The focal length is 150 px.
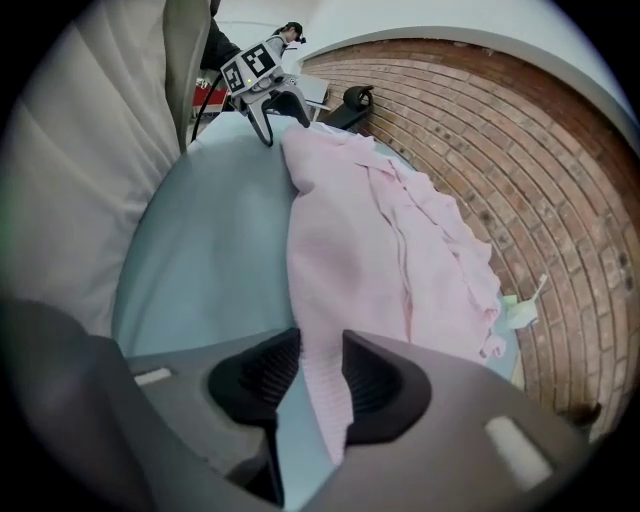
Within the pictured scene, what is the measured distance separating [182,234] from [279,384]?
0.165 metres

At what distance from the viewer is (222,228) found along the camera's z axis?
5.69 inches

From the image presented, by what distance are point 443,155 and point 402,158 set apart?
211 millimetres

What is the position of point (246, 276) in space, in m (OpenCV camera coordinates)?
(-0.067, 0.019, 0.127)

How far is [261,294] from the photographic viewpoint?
0.401 feet

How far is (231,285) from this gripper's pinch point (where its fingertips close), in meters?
0.077

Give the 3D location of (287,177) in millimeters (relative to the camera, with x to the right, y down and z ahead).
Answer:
(-53, -124, 220)

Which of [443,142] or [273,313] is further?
[443,142]

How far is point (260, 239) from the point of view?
151mm

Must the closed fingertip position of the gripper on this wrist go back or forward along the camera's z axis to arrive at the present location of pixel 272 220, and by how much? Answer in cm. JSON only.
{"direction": "forward", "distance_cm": 6.2}

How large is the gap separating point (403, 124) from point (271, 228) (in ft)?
2.963

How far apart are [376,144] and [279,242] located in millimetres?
724

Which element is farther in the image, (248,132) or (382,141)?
(382,141)

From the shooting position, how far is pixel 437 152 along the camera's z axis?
1.533ft

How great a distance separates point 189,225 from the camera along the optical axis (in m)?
0.133

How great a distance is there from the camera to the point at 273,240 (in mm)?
155

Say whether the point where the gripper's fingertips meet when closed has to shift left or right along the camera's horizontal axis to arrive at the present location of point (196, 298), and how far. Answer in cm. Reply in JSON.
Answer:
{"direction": "left", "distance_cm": 9.7}

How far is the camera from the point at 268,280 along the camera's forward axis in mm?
131

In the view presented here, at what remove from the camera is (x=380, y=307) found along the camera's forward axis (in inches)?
4.83

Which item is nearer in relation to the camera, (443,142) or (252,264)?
(252,264)

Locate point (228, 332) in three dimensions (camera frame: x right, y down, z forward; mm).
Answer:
(-71, 60, 98)

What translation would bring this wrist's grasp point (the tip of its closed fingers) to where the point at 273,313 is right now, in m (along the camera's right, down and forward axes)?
(-0.032, -0.005, 0.011)

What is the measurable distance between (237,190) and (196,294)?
142mm

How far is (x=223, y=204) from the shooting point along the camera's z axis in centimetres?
16.1

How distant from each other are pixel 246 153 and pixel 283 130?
7.49 inches

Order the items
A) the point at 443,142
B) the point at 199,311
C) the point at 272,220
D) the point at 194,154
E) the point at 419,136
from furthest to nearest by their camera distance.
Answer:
1. the point at 419,136
2. the point at 443,142
3. the point at 194,154
4. the point at 272,220
5. the point at 199,311

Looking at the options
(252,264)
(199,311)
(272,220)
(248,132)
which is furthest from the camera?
(248,132)
